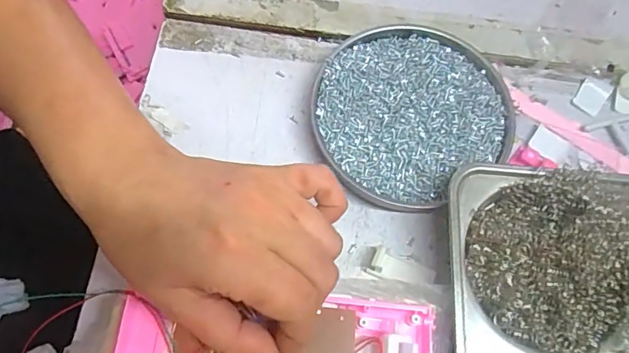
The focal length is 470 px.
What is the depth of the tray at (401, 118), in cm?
32.6
